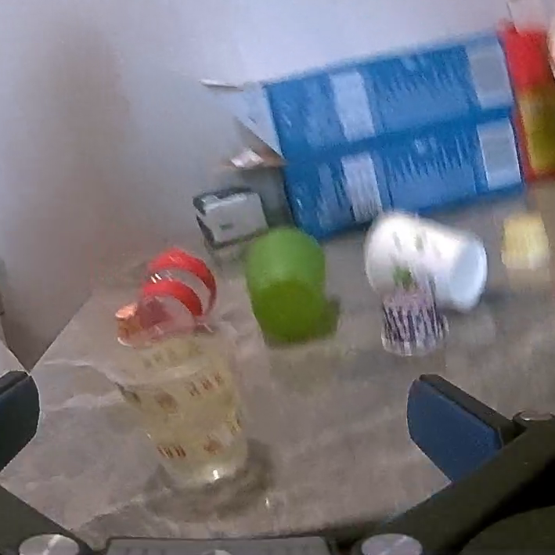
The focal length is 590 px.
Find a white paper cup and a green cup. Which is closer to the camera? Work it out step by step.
White paper cup: pixel (441, 259), depth ≈ 40.2 cm
Green cup: pixel (285, 270), depth ≈ 45.1 cm
Depths: 40.2 < 45.1
Closer: white paper cup
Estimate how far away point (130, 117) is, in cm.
94.4
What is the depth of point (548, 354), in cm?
31.3
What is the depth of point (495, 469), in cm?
7.1
